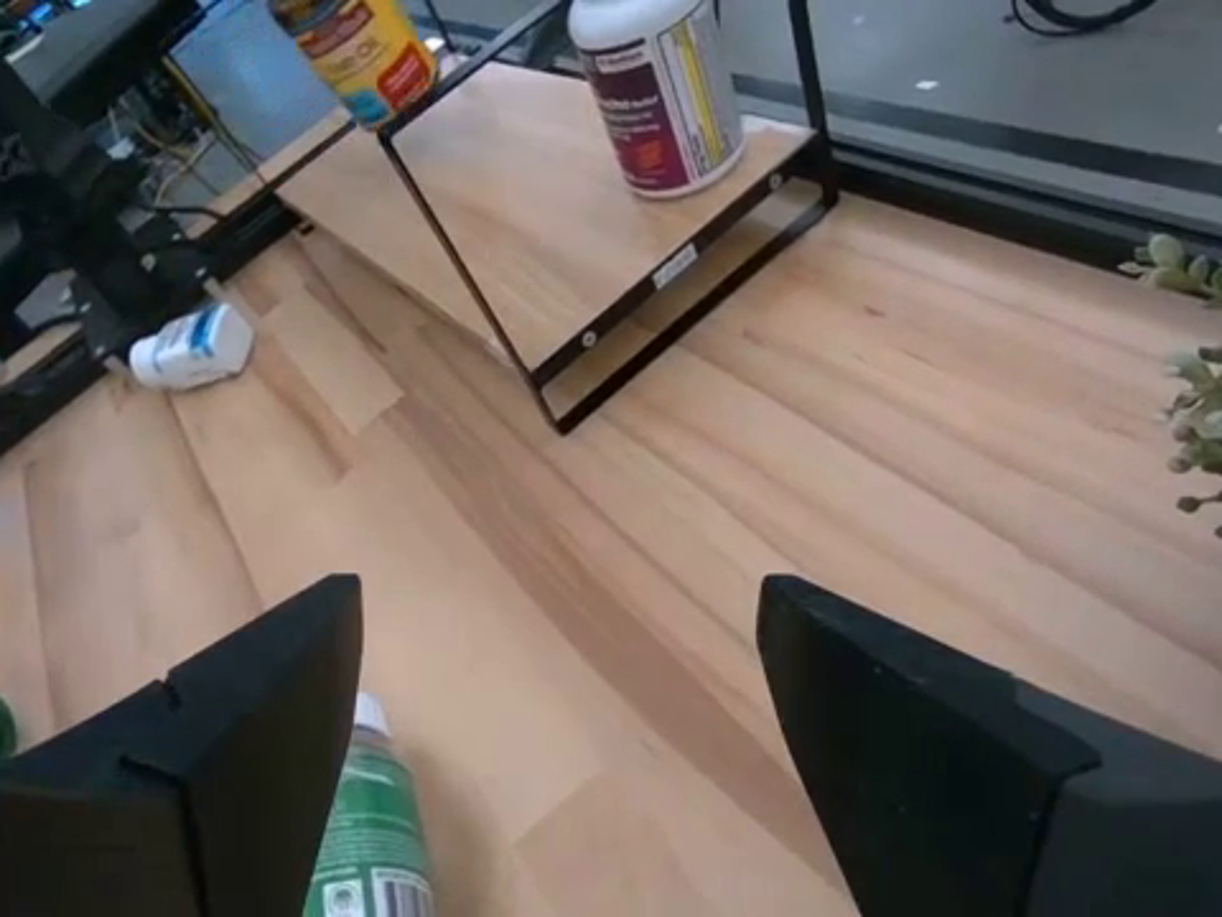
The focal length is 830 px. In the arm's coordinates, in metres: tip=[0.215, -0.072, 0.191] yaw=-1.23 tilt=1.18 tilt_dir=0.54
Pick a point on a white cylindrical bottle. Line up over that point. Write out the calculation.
White cylindrical bottle: pixel (647, 42)
Spot straight below the gripper: below the image
Offset right in the image: about 0.034 m
Offset up in the image: about 0.330 m
Image right, in the arm's axes = (cos(yaw), sin(yaw)) = (cos(-1.23), sin(-1.23)) = (0.334, -0.942)
Image up, in the arm's axes = (-sin(yaw), cos(yaw)) = (0.942, 0.334)
Move = offset right * image right + offset up * image up = 0.034 * (0.334, -0.942) + 0.330 * (0.942, 0.334) = (0.322, 0.078) m
Goal = tip + move = (0.215, -0.072) + (0.322, 0.078) = (0.537, 0.006) m
Distance to move = sqrt(0.322^2 + 0.078^2) = 0.331 m
Lined up already (within 0.02 m)? 0.331 >= 0.02, so no
